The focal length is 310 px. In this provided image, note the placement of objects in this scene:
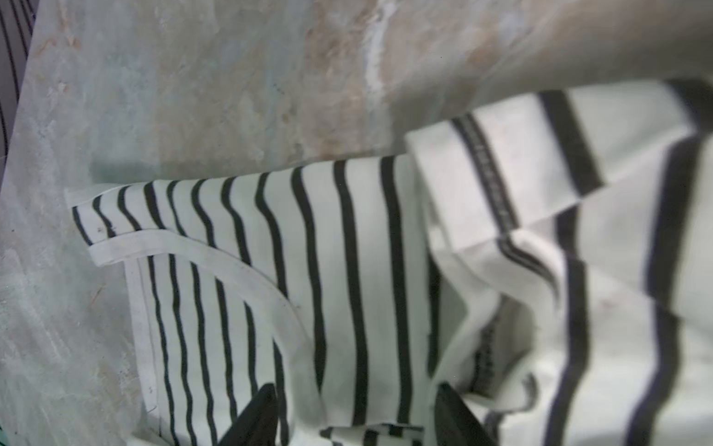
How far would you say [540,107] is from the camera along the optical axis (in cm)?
6.7

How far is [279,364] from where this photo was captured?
0.15m

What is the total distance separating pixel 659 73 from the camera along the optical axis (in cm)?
7.6

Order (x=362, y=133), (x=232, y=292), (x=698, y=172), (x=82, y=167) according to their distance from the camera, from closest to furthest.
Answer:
(x=698, y=172) → (x=362, y=133) → (x=232, y=292) → (x=82, y=167)

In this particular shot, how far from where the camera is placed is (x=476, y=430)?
7.2 centimetres

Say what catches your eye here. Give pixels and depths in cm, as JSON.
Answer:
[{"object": "bound armhole", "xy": [227, 266], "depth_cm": 14.8}]

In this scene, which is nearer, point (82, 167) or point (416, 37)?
point (416, 37)

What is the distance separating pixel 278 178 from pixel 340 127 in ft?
0.11

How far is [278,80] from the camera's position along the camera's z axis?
12.4 cm

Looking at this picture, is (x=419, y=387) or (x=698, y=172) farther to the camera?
(x=419, y=387)

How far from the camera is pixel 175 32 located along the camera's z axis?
145 mm

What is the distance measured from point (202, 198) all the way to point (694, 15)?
6.77 inches

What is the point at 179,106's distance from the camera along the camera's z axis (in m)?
0.15

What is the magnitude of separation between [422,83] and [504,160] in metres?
0.04

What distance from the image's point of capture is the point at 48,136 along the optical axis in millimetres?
210

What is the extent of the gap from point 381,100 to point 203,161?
0.09 metres

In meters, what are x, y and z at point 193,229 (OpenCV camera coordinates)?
(-0.080, 0.003, 0.152)

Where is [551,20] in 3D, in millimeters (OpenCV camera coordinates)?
(53, -52, 83)
